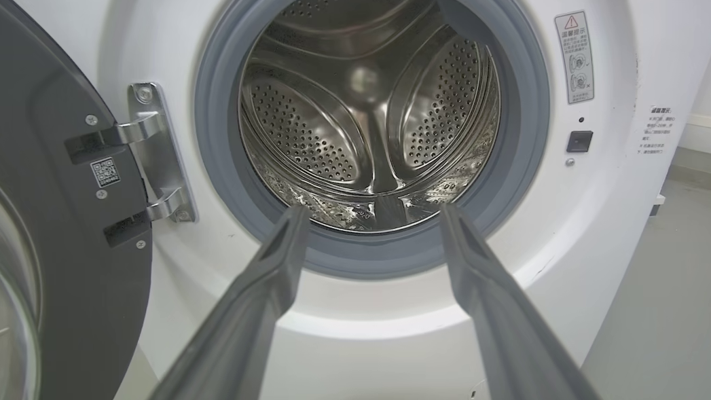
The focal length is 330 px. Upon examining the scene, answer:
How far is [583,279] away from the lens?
0.389 m

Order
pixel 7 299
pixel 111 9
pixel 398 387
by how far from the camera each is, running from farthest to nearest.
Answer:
pixel 398 387 → pixel 111 9 → pixel 7 299

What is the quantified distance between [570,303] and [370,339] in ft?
0.857

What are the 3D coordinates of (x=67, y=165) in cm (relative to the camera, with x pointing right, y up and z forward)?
(-20.7, 2.5, 25.1)

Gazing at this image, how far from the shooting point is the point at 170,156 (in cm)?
33.4

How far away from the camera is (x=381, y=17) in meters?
0.594

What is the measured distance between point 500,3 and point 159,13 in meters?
0.281

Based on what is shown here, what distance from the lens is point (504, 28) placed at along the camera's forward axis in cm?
27.4

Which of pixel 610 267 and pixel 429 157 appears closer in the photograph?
pixel 610 267

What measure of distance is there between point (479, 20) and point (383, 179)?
0.495 meters

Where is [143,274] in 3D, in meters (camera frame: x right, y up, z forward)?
(-0.192, -0.068, 0.317)

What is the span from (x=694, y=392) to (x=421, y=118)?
0.718 meters

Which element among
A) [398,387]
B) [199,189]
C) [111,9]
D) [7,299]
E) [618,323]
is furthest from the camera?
[618,323]

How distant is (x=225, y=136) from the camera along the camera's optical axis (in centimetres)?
32.9

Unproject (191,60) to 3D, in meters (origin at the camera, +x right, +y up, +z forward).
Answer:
(-0.141, 0.121, 0.296)

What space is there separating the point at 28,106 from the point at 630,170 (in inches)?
19.84

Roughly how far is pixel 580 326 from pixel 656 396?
30.6 cm

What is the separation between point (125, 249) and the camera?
0.980ft

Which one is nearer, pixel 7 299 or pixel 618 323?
pixel 7 299

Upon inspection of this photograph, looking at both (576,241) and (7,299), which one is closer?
(7,299)

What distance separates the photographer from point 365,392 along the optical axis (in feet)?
1.627

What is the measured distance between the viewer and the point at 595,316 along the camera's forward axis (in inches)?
16.66

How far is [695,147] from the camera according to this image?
4.427 ft
